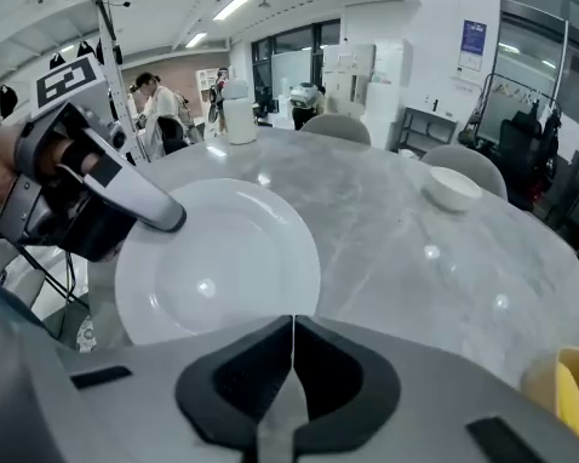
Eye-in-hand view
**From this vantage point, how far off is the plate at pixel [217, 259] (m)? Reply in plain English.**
Measured from the camera, the plate at pixel [217, 259] is 0.13 metres away.

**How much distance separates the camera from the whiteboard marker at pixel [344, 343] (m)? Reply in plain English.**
There isn't a whiteboard marker in this view.

